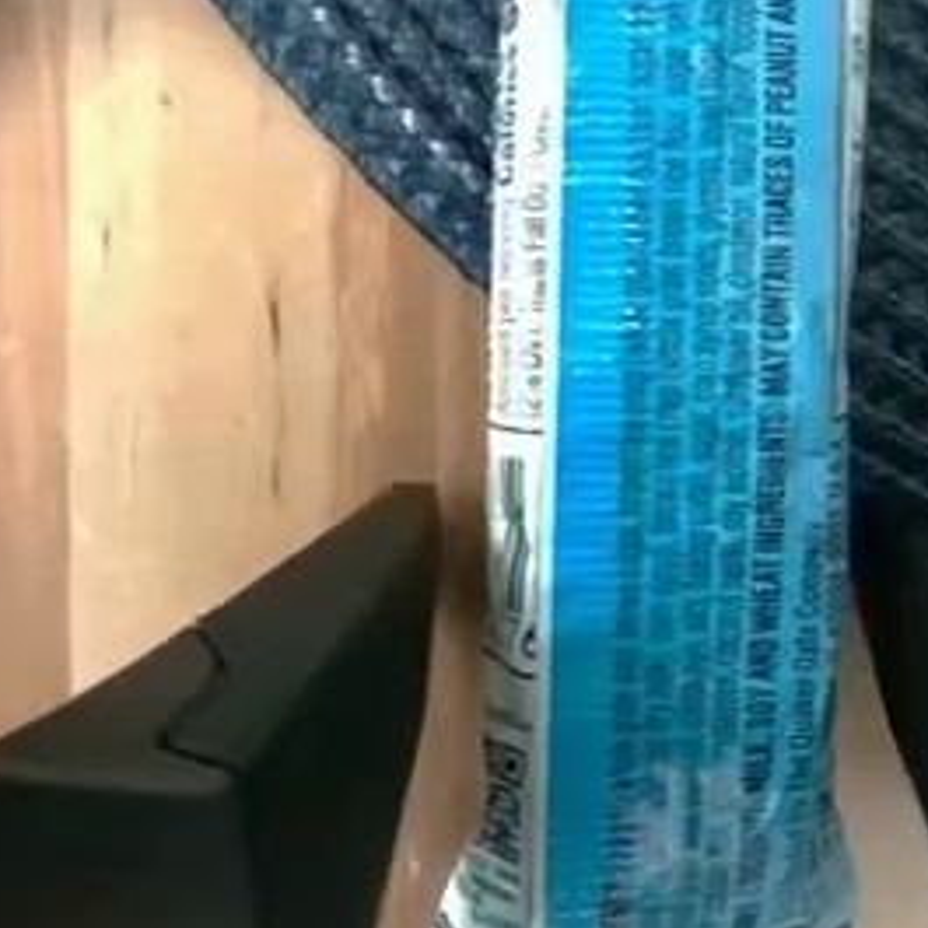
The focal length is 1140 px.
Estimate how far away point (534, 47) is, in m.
0.09
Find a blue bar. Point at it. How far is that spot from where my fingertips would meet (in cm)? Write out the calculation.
Where the fingertips would meet: pixel (673, 553), depth ≈ 11.0 cm
Blue bar: pixel (667, 344), depth ≈ 8.7 cm
Forward = object depth - fingertip depth = 8.7 - 11.0 = -2.3 cm
Right of the fingertips ≈ -0.3 cm
Down from the fingertips ≈ -2.0 cm
Total distance = sqrt(forward^2 + right^2 + down^2) = sqrt((-2.3)^2 + (-0.3)^2 + (-2.0)^2) = 3.1 cm
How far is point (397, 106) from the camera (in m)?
0.11
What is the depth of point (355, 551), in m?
0.09
